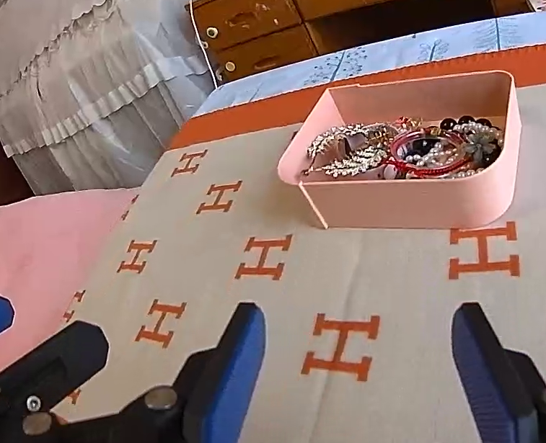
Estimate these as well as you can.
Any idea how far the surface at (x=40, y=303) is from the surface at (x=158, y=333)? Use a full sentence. The real-world distance between the surface at (x=40, y=303) and the surface at (x=158, y=333) is approximately 577mm.
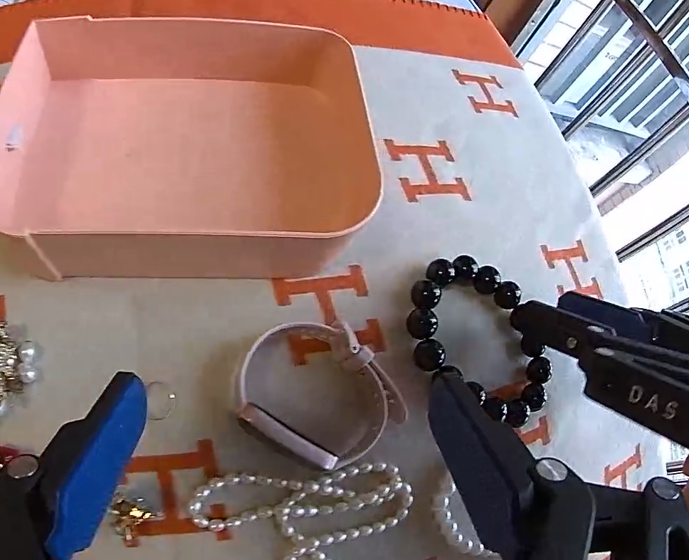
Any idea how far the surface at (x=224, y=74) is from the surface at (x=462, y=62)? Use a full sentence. The real-world distance between the surface at (x=224, y=74) and the surface at (x=462, y=62) is approximately 211mm.
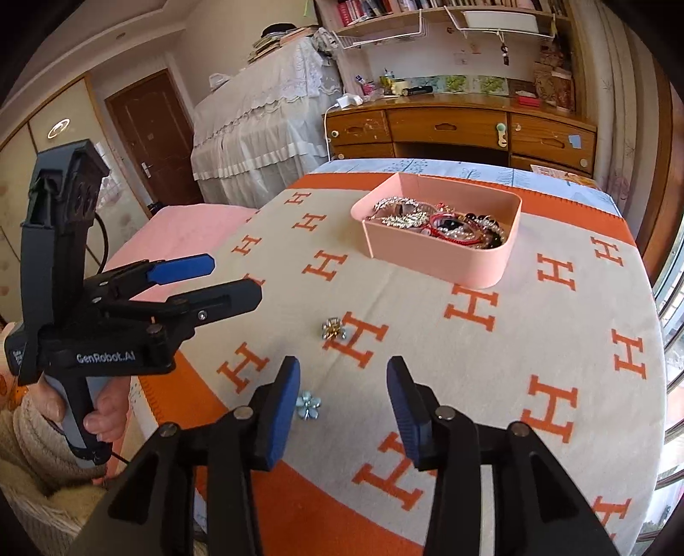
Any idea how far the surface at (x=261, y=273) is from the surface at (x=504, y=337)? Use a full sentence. The real-world distance between the surface at (x=261, y=273) and the surface at (x=504, y=337) is approximately 289mm.
